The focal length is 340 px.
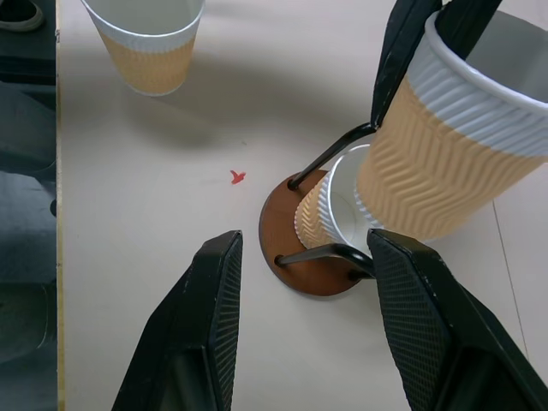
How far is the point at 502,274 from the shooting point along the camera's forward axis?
0.343 m

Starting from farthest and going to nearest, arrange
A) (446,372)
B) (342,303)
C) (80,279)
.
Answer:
1. (342,303)
2. (80,279)
3. (446,372)

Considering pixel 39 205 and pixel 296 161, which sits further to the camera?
pixel 39 205

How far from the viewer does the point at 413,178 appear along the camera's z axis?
141mm

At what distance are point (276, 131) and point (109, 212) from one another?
15.5cm

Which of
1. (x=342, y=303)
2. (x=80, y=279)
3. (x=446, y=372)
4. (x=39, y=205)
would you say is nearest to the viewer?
(x=446, y=372)

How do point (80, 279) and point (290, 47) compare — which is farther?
point (290, 47)

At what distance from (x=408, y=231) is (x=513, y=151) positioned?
2.32 inches

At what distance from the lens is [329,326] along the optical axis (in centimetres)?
28.2

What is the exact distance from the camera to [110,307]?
0.242 metres

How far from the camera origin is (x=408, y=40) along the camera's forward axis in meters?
0.132

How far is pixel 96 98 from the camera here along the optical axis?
266 mm

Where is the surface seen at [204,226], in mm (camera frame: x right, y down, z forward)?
(-52, 17, 271)

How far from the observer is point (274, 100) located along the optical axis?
31.0 centimetres

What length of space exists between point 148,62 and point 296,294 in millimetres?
205

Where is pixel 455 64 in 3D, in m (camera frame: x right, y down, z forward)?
(0.059, -0.044, 0.106)

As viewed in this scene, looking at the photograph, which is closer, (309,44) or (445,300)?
(445,300)

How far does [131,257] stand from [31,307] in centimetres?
26.4

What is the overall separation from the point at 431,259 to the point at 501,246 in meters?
0.344

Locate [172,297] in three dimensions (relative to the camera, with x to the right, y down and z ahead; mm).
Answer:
(-20, 19, 70)

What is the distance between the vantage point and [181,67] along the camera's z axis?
9.85 inches

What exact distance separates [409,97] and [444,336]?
0.094m

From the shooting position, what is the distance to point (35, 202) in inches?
36.31
